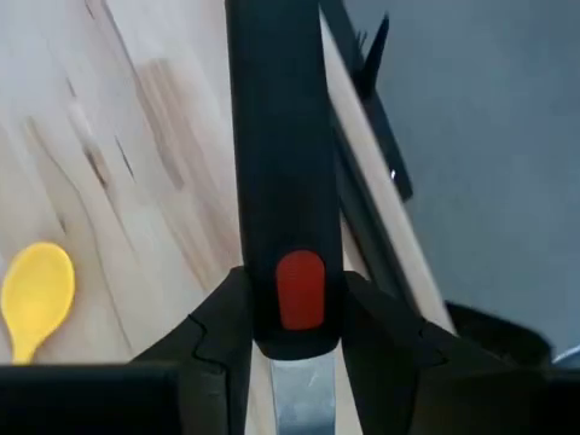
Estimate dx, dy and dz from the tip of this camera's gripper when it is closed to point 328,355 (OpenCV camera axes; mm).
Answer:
(8, 17, -6)

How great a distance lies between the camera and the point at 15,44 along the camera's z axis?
0.827 ft

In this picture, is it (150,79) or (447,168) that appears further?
(447,168)

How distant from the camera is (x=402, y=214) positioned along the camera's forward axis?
293mm

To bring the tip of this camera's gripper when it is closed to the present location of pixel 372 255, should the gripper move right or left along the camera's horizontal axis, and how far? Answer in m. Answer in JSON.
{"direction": "right", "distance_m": 0.056}

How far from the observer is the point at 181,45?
27.3 cm

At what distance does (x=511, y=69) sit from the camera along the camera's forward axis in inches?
50.54

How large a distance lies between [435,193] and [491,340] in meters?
0.972

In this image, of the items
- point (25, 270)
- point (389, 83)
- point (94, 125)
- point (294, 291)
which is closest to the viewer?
point (294, 291)

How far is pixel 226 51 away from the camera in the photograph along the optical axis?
279mm

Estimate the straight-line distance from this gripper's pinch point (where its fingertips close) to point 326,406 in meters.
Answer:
0.038

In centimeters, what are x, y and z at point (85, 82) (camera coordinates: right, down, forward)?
(-14.1, -9.3, 26.0)

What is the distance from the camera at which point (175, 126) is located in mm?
271

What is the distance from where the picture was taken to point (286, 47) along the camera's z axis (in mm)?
101

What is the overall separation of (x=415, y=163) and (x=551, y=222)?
19.14 inches

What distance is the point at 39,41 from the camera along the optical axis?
0.837ft

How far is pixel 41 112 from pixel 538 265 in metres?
1.403

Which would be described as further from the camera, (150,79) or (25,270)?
(150,79)

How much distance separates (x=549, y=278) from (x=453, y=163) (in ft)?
1.549

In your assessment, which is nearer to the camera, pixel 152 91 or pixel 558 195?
pixel 152 91

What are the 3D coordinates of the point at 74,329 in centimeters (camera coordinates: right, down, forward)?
(-14.6, 7.6, 25.5)

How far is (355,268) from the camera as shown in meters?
0.291

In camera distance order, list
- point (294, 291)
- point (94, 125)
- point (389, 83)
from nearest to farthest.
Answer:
point (294, 291) < point (94, 125) < point (389, 83)

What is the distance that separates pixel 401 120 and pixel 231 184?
103.3cm

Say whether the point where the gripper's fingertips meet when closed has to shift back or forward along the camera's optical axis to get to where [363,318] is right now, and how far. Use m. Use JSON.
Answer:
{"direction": "back", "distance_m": 0.029}

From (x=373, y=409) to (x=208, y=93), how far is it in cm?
24.6

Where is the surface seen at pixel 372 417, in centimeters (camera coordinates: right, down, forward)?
(1.6, 3.9, 7.9)
